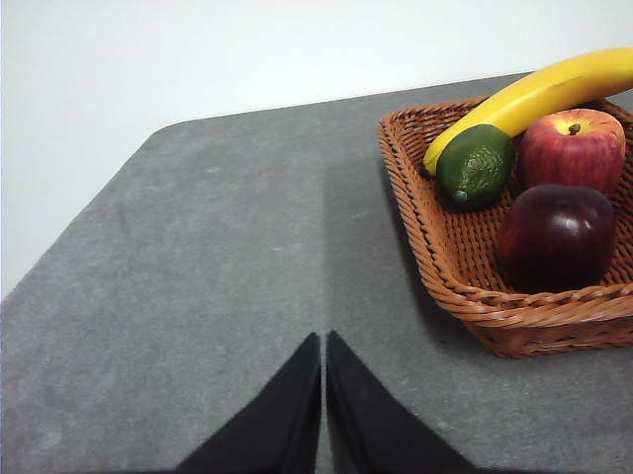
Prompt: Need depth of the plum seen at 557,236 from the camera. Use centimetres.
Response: Estimated at 24.1 centimetres.

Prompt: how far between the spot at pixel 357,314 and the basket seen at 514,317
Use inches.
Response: Close to 4.6 inches.

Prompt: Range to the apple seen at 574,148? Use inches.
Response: The depth is 11.8 inches.

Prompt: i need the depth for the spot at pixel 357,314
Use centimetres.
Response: Roughly 29.9 centimetres.

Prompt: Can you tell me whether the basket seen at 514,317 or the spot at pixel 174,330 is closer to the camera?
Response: The basket seen at 514,317, it seems.

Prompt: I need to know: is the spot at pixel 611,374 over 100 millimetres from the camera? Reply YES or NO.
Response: YES

